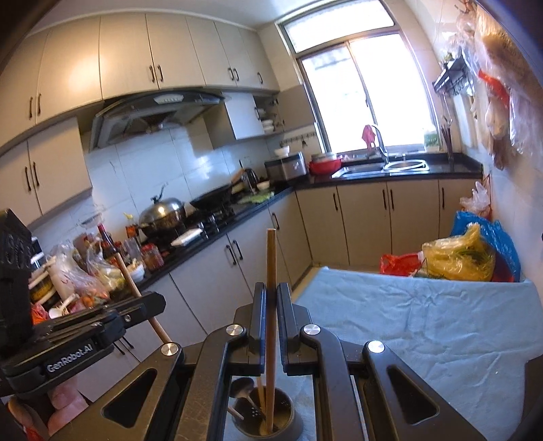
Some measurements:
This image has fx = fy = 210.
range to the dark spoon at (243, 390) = 21 centimetres
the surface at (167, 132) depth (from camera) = 132 centimetres
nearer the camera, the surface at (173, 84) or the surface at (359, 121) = the surface at (173, 84)
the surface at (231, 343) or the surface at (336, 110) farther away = the surface at (336, 110)
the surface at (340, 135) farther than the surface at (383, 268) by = 97 centimetres
